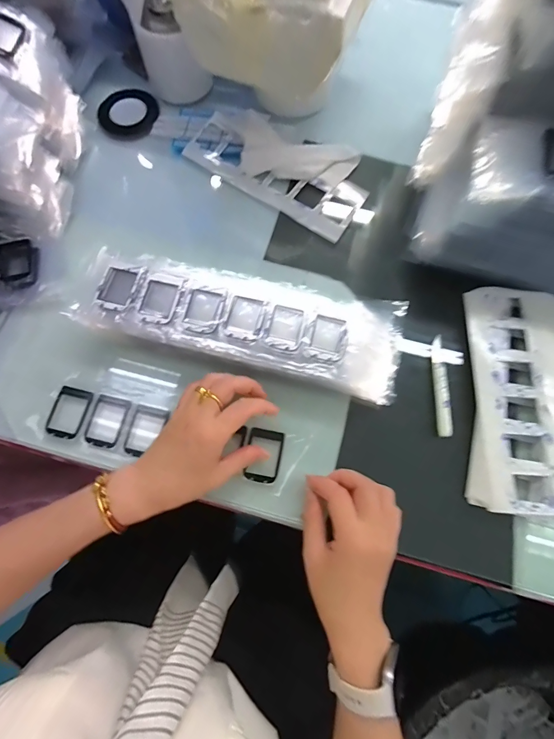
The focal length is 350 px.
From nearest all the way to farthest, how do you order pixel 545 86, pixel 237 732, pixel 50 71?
pixel 237 732 → pixel 545 86 → pixel 50 71

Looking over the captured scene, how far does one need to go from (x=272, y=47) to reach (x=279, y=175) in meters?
0.130

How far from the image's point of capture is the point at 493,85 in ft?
1.048

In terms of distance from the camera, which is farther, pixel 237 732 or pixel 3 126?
pixel 3 126

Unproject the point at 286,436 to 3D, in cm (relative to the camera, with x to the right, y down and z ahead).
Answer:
(1.0, 6.8, 35.7)

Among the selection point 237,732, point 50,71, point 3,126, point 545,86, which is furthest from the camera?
point 50,71

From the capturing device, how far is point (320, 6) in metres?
0.302

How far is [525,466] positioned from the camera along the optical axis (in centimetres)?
33.9

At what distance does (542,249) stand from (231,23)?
376mm

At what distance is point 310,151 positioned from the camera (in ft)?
1.509

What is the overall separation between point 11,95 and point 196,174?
0.631 ft

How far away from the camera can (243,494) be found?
1.118ft

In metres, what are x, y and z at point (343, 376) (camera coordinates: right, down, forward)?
(0.061, 0.006, 0.326)

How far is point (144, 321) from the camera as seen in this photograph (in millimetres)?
330

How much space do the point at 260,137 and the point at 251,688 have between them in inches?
31.91

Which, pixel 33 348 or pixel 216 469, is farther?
pixel 33 348

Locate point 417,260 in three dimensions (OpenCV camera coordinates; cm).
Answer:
(16.6, -13.0, 41.7)

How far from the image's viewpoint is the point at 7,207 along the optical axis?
383 millimetres

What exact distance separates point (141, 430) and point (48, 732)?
0.215 metres

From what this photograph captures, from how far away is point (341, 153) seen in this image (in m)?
0.464

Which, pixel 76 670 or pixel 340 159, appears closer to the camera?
pixel 76 670

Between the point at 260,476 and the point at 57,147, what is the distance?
436 millimetres

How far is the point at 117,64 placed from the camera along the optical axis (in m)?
0.511
